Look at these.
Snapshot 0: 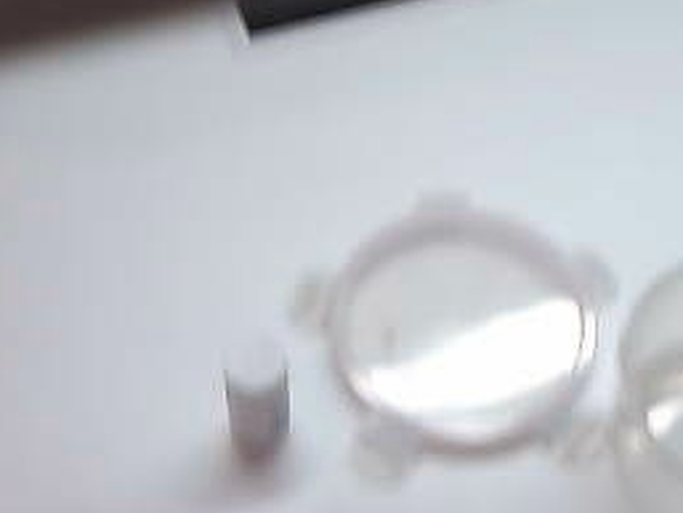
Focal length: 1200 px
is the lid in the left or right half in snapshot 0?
right

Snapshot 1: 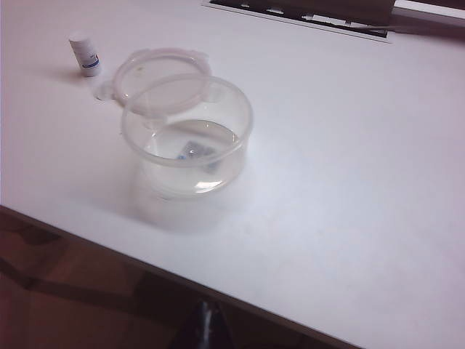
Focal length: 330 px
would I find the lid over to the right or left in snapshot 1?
left

